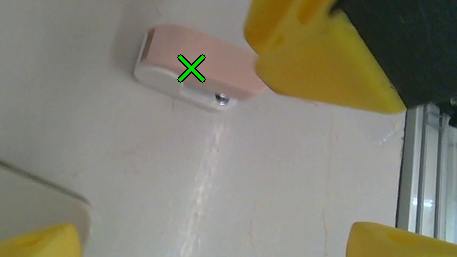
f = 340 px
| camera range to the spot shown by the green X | 6 inches |
